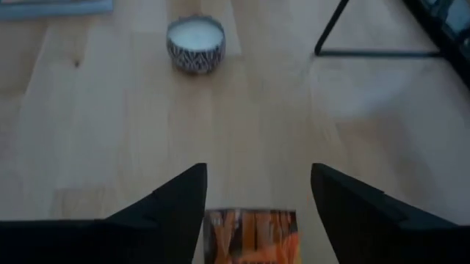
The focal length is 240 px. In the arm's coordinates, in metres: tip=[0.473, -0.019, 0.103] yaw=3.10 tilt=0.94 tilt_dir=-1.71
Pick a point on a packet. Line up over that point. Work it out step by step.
Packet: at (252, 234)
Where the gripper would land: (236, 216)
Offset right in the image ≈ 0.012 m
Offset up in the image ≈ -0.011 m
Image right, in the arm's axes = (cos(yaw), sin(yaw)) = (cos(3.10), sin(3.10)) = (-0.999, 0.042)
Image up, in the arm's axes = (-sin(yaw), cos(yaw)) = (-0.042, -0.999)
Move = offset right × image right + offset up × image up = 0.012 × (-0.999, 0.042) + (-0.011) × (-0.042, -0.999) = (-0.012, 0.011) m
Target = tip + move = (0.473, -0.019) + (-0.012, 0.011) = (0.461, -0.008) m
Distance to move = √((-0.012)² + 0.011²) = 0.016 m
Lined up already (within 0.02 m)? 0.016 < 0.02, so yes
